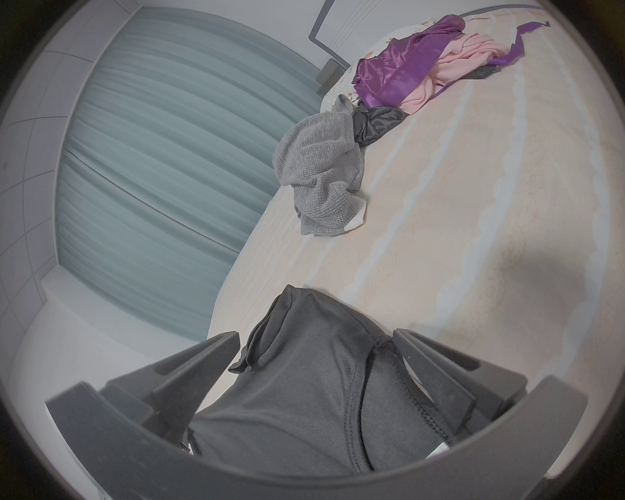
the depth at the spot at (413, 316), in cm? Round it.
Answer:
Approximately 10 centimetres.
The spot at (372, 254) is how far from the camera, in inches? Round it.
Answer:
I'd estimate 6 inches.
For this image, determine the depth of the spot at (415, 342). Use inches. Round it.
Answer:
The depth is 3 inches.
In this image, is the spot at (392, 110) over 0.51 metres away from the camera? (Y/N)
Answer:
N
